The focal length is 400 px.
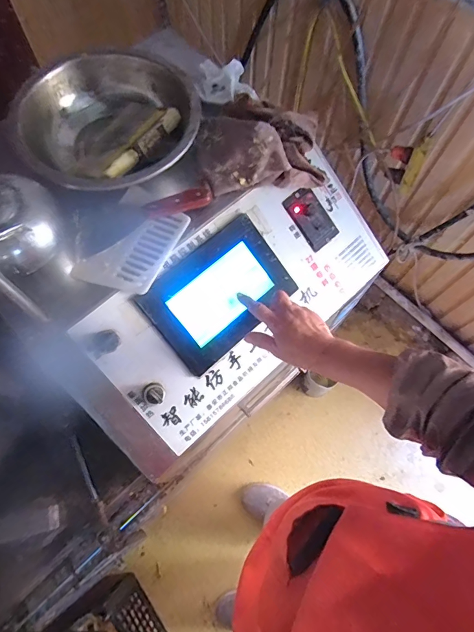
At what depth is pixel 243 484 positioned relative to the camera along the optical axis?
125.9 cm

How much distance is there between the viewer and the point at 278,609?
15.29 inches

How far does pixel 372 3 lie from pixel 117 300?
3.094 feet

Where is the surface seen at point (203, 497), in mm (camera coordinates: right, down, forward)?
(-102, 557, 1234)

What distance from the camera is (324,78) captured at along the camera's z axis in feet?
3.715

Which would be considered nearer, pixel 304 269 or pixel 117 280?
pixel 117 280

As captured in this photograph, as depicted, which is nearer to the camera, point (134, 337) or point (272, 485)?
point (134, 337)

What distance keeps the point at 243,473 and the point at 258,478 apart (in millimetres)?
48

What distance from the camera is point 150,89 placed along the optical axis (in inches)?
24.87

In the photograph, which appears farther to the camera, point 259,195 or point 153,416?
point 259,195

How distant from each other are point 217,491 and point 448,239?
1041 mm

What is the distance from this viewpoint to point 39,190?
53.7cm

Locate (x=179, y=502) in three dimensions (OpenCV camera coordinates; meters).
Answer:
(-0.175, 0.561, 1.213)

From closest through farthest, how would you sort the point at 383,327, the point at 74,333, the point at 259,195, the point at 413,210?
the point at 74,333 → the point at 259,195 → the point at 413,210 → the point at 383,327

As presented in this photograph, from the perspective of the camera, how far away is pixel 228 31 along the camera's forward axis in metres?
1.305

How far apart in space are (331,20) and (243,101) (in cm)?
59.9

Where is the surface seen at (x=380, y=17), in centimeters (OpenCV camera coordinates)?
(33.6, -70.0, 94.2)

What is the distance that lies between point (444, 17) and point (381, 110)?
0.235 m

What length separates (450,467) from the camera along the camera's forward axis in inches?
15.73

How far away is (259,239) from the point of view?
24.56 inches

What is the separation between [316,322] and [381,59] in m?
0.825

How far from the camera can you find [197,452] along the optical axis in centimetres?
80.1

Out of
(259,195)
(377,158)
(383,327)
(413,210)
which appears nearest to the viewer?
(259,195)
